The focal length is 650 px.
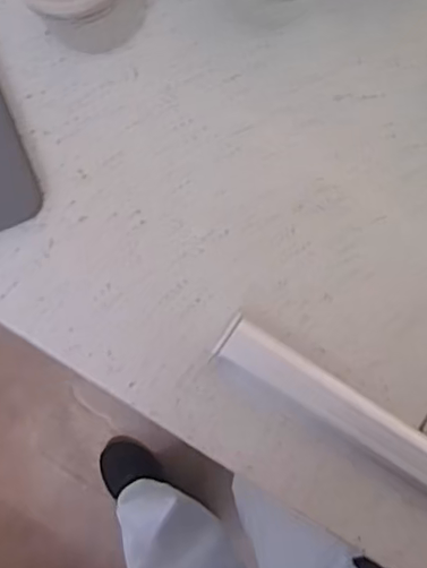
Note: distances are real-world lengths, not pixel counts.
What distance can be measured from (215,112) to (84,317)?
0.510ft

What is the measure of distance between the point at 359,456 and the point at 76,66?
1.007 ft

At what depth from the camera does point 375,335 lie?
0.419 meters

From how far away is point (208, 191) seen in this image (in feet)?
1.357

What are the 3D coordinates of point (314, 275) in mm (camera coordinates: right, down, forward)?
(65, -6, 417)

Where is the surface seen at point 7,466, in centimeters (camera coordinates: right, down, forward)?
(-37.5, 32.8, 124.1)

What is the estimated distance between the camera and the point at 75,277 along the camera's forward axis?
0.416m

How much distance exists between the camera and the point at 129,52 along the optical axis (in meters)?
0.406

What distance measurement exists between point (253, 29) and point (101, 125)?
0.379 ft

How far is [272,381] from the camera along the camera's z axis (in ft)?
1.353

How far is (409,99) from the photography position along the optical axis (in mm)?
409

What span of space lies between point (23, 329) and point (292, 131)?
21.4 centimetres

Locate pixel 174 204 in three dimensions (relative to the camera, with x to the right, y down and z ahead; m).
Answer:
(-0.024, -0.052, 0.413)

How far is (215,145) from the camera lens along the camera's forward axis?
0.411 meters

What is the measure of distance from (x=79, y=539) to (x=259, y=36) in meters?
1.043

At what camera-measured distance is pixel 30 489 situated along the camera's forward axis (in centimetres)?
123.5

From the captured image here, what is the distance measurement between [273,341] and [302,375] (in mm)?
27

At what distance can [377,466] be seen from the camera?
16.68 inches
